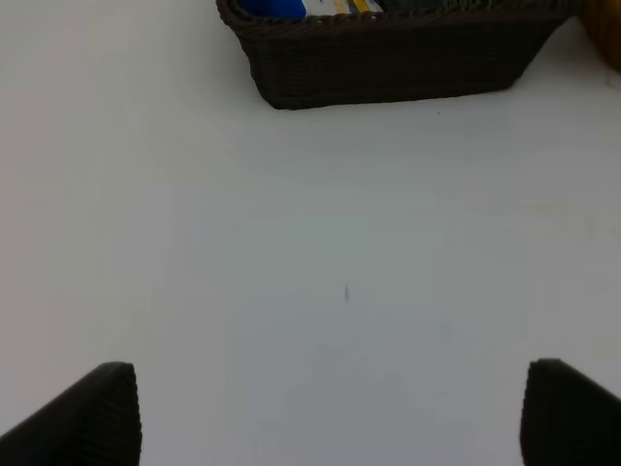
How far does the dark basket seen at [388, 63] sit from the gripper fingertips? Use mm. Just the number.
401

